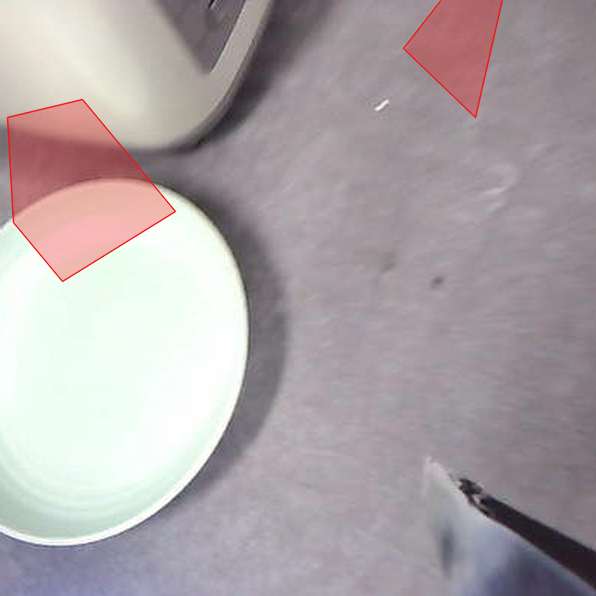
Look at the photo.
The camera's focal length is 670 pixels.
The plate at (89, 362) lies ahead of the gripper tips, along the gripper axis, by 23.7 centimetres.
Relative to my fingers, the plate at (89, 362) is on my left.
